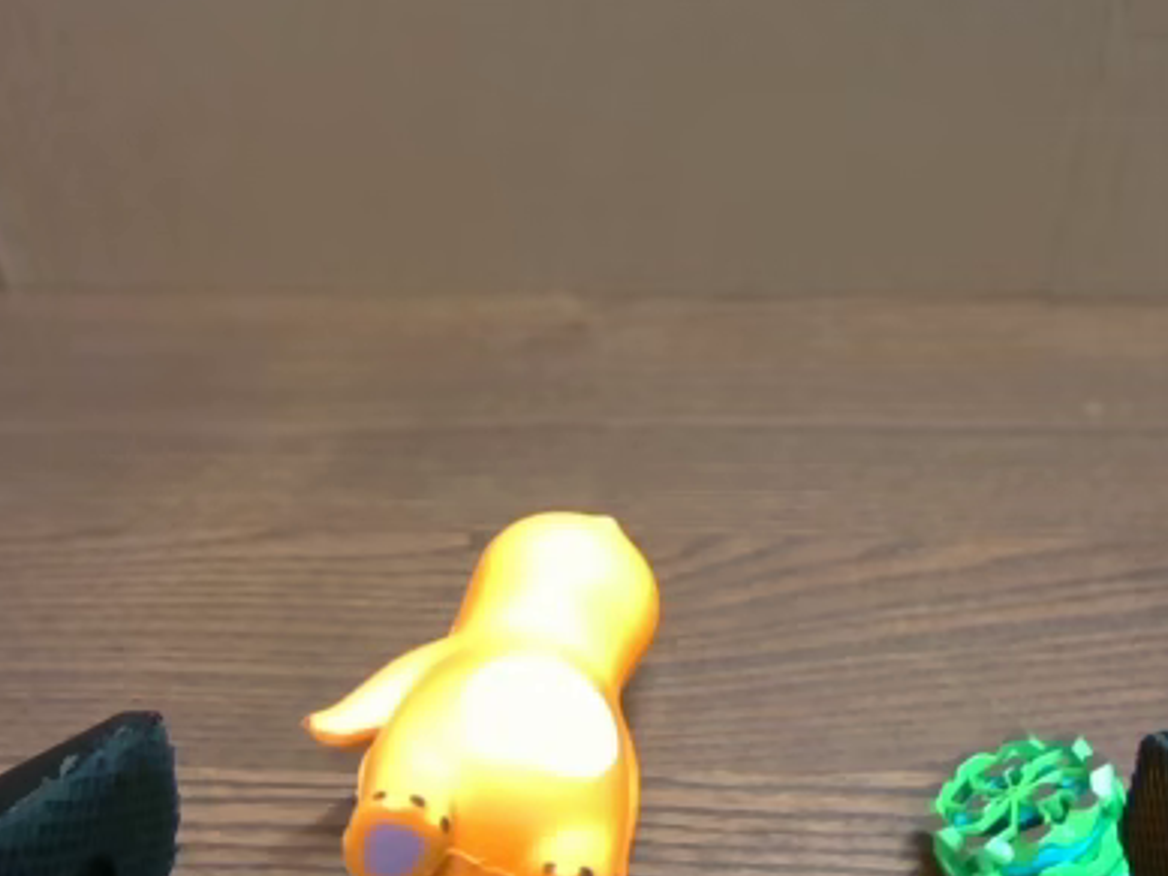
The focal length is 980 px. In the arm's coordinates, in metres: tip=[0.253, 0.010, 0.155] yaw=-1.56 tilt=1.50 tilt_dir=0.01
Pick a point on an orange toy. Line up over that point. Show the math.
Orange toy: at (489, 835)
Spot straight below the gripper: below the image
Offset right in the image: about -0.036 m
Offset up in the image: about 0.076 m
Image right, in the arm's axes = (cos(yaw), sin(yaw)) = (cos(-1.56), sin(-1.56)) = (0.011, -1.000)
Image up, in the arm's axes = (-sin(yaw), cos(yaw)) = (1.000, 0.011)
Move = offset right * image right + offset up * image up = -0.036 * (0.011, -1.000) + 0.076 * (1.000, 0.011) = (0.076, 0.037) m
Target = tip + move = (0.253, 0.010) + (0.076, 0.037) = (0.329, 0.047) m
Distance to move = sqrt(0.076^2 + 0.037^2) = 0.085 m
Lined up before the move (within 0.02 m)? 0.085 >= 0.02, so no
